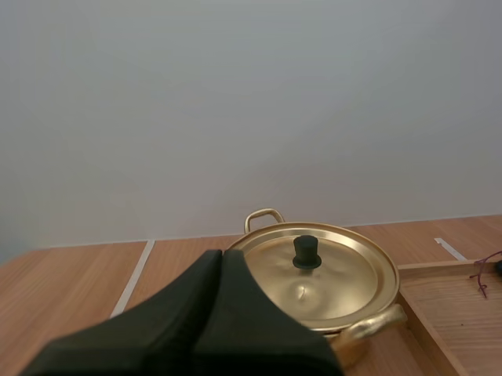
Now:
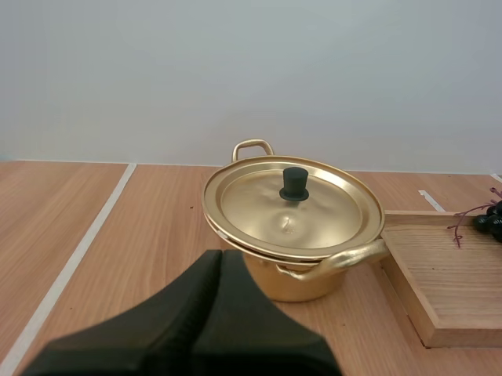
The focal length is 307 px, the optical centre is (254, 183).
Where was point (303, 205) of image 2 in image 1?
[317, 272]
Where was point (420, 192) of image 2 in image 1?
[437, 240]
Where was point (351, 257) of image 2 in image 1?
[368, 327]
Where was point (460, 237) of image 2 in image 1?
[484, 287]
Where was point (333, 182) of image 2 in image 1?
[345, 243]
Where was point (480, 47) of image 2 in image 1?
[464, 99]
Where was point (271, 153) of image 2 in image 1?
[281, 221]
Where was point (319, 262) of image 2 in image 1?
[339, 333]
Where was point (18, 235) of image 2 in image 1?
[46, 326]
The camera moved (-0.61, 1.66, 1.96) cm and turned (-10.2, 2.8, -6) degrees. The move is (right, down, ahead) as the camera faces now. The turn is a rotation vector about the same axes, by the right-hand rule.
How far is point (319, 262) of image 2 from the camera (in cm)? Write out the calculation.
In image 1: (339, 333)
Lens distortion: small
Without the rotation = (339, 333) rotated by (10.2, -2.8, 6) degrees = (306, 275)
Parallax in x = 306 - 319 = -13 px
Pixels from centre = 306 - 254 = 52 px
Depth = (focal length * move right - pixels from centre * move ahead) / parallax = (307 * (-0.61) - 52 * 1.96) / (-13) = (-187.27 - 101.92) / (-13) = -289.19 / (-13) = 22.2 cm
